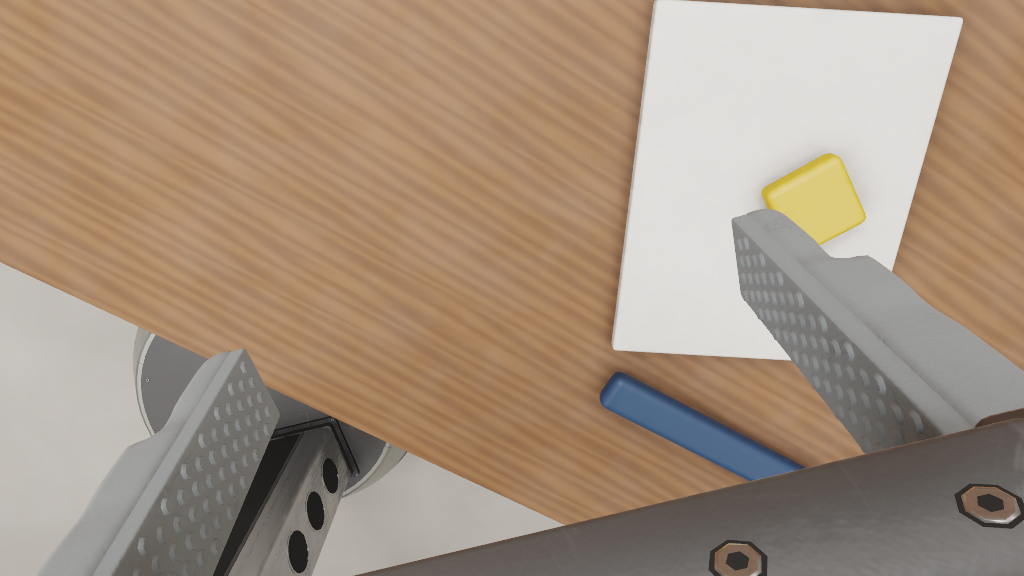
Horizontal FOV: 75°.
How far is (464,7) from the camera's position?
0.491 metres

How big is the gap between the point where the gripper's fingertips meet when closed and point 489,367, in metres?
0.454

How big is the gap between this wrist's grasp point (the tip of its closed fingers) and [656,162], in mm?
397

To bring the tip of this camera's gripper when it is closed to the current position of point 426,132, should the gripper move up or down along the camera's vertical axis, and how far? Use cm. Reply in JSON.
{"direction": "up", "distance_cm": 12.9}

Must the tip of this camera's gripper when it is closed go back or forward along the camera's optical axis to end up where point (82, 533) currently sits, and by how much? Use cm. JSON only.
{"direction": "back", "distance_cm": 4.7}

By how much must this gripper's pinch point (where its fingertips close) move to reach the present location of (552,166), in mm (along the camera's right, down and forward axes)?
(36, -104, 381)

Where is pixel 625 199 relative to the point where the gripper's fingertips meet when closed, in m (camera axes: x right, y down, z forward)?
(0.096, -0.079, 0.390)

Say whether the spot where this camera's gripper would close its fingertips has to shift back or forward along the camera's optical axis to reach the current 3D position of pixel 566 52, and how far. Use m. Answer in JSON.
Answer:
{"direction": "forward", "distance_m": 0.349}

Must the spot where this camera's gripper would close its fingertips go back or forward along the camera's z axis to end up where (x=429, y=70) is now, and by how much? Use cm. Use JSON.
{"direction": "forward", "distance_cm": 35.6}

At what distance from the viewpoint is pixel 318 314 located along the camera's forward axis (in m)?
0.585

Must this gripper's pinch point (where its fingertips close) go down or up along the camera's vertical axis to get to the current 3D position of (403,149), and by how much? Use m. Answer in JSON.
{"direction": "up", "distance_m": 0.117}

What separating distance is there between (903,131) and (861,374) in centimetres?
49.5

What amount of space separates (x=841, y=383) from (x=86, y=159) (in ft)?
1.956

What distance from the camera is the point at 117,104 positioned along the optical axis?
0.521 meters

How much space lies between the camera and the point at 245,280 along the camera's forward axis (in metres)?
0.574

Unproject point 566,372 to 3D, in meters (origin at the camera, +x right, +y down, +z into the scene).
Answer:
(0.049, 0.076, 0.602)

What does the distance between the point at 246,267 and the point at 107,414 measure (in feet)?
4.086

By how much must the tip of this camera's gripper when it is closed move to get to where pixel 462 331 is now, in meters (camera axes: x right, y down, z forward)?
(-0.039, 0.031, 0.437)

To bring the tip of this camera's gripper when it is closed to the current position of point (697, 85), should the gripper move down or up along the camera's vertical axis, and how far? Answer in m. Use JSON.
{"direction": "up", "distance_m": 0.157}

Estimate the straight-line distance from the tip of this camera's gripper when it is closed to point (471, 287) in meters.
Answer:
0.422
